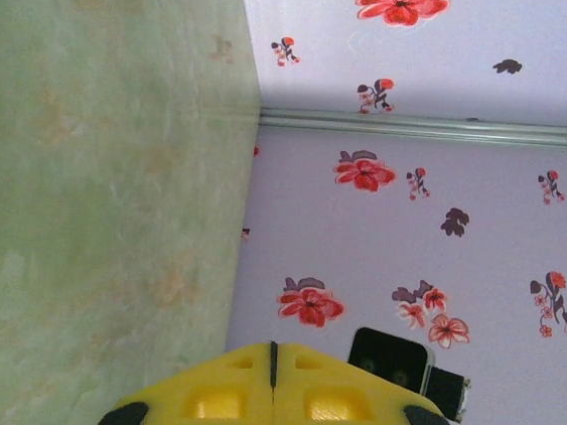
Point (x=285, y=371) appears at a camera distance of 75 millimeters.
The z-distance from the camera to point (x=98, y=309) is 240 millimeters.
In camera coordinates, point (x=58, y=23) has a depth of 182 millimeters.
